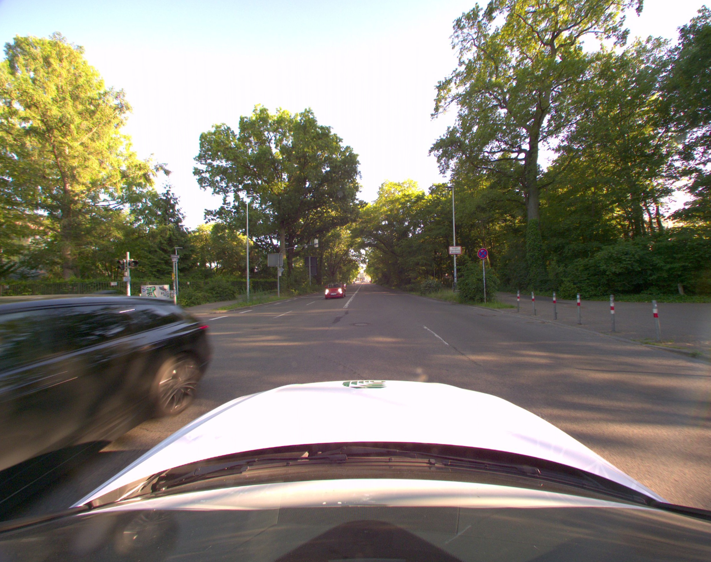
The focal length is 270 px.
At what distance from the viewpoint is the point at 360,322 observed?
9.63m

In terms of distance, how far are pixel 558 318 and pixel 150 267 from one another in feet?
98.9

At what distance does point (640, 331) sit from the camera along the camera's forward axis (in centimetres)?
714

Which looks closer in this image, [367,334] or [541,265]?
[367,334]

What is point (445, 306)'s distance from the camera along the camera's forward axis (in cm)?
1552

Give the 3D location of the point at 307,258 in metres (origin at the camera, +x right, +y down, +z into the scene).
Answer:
(-8.79, -3.40, 44.54)

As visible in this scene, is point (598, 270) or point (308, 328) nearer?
point (308, 328)

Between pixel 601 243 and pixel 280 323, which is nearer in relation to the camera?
pixel 280 323

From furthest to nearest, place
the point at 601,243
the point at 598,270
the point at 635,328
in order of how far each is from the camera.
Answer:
the point at 601,243 → the point at 598,270 → the point at 635,328

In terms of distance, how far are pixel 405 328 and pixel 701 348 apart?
243 inches

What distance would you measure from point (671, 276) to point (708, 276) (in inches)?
46.9

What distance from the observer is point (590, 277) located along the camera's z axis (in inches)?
626

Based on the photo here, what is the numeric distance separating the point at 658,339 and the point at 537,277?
1570 cm

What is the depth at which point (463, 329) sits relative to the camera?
8059 mm

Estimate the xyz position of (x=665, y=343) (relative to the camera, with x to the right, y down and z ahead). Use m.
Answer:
(6.65, 1.38, 5.79)

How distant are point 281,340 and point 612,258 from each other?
1778 centimetres

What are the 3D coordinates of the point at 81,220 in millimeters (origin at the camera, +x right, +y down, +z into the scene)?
(-19584, -4081, 18654)

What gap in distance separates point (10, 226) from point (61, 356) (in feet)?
67.5

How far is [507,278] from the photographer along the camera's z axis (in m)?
26.5

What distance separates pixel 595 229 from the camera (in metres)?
17.6

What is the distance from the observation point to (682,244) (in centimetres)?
1351

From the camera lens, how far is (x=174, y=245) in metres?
26.2

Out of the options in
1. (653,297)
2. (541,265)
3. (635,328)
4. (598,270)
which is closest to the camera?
(635,328)
